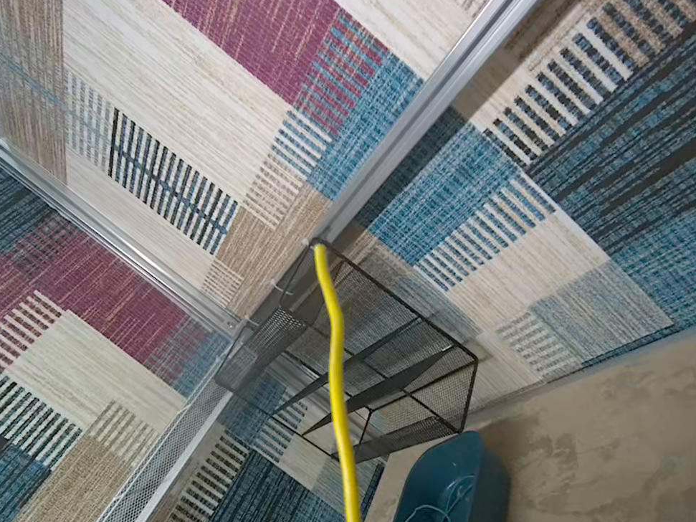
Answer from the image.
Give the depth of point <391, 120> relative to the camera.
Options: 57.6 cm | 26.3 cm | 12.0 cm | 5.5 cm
57.6 cm
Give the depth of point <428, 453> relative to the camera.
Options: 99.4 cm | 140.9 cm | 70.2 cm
70.2 cm
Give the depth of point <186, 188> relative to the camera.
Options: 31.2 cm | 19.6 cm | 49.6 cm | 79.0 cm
79.0 cm
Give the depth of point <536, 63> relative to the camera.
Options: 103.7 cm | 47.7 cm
47.7 cm
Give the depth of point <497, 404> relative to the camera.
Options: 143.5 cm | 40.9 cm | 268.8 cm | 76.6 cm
76.6 cm
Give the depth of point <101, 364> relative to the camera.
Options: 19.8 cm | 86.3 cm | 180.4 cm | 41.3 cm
86.3 cm
